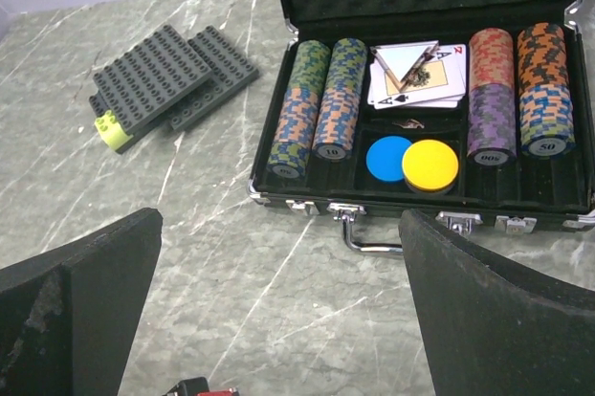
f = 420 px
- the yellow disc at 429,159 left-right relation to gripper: Right.
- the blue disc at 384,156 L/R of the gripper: Right.
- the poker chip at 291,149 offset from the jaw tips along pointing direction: 19.2 cm.
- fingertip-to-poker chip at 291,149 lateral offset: Right: 0.2 cm.
